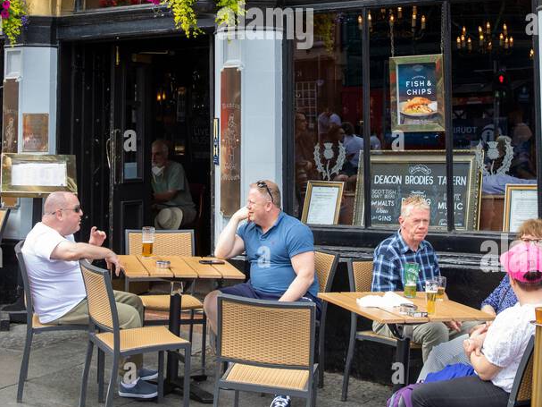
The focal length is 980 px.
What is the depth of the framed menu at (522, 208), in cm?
768.0
